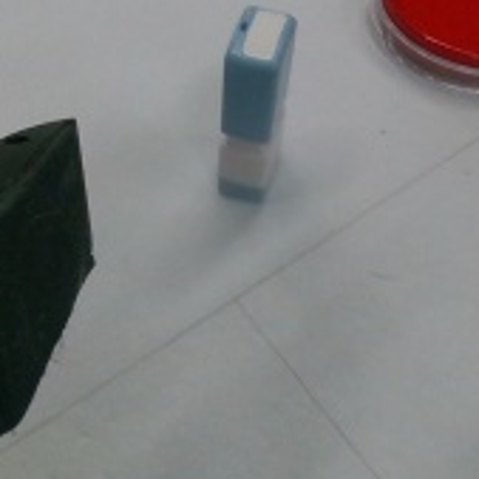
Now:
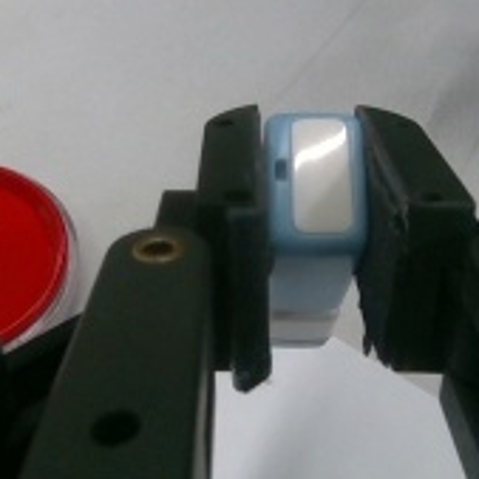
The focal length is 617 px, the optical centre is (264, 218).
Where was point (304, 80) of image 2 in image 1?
out of view
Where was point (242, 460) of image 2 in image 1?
out of view
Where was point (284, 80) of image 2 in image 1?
out of view
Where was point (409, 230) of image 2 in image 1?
on the gripper
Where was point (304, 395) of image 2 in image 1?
out of view
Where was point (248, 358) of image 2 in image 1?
on the gripper
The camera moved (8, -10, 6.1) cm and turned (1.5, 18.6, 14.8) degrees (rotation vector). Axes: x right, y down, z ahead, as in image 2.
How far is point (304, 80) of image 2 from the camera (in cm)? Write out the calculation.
In image 1: out of view, so can't triangulate
Depth: about 30.2 cm
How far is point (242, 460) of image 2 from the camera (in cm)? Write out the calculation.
In image 1: out of view, so can't triangulate
Depth: about 18.7 cm
